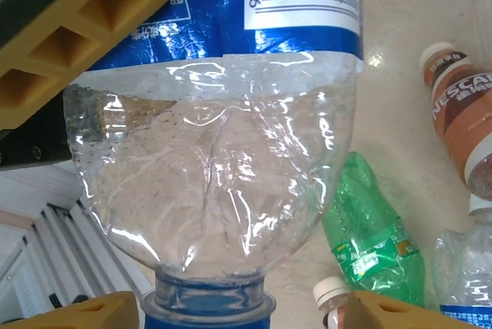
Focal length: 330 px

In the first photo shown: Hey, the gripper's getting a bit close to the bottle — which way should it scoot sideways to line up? right
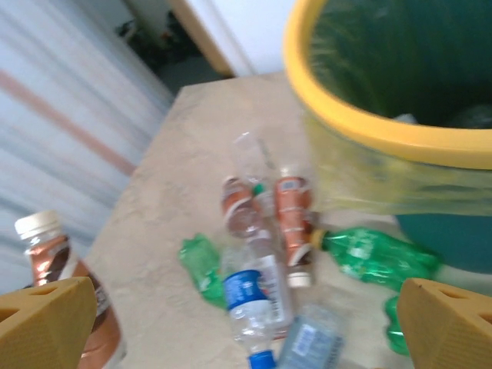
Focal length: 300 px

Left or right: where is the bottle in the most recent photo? right
